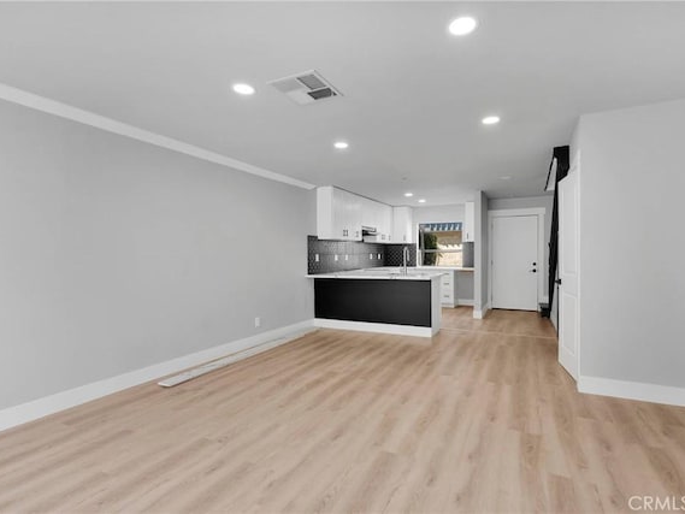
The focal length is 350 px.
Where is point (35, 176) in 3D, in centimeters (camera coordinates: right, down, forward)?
(-233, -61, 272)

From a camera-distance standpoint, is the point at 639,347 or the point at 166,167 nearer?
the point at 639,347

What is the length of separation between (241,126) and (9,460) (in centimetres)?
290

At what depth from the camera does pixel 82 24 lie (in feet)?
6.03

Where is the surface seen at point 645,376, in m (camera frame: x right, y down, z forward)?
(2.54, 1.00, 2.83)

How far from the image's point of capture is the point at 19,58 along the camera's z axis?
7.15 feet

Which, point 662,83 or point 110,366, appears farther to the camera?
point 110,366

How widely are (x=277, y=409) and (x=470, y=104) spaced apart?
287 centimetres

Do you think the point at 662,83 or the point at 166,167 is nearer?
the point at 662,83

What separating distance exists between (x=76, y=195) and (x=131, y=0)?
1904 mm

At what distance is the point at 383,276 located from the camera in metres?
5.56

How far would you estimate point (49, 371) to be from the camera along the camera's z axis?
9.09 feet

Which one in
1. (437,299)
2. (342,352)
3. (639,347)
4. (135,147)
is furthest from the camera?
(437,299)

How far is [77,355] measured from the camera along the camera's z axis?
116 inches

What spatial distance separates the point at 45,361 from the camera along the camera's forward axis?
108 inches

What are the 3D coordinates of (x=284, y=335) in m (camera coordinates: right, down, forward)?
(-0.87, 1.19, 5.32)

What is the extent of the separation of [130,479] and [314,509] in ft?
3.50

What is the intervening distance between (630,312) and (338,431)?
8.54 ft

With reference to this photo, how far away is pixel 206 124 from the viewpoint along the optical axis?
3.24 meters

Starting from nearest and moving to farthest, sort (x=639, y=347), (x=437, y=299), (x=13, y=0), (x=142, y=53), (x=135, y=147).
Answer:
(x=13, y=0) < (x=142, y=53) < (x=639, y=347) < (x=135, y=147) < (x=437, y=299)

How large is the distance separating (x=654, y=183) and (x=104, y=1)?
390 cm

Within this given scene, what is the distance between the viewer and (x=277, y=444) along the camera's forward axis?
2.27 metres

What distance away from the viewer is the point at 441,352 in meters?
4.38
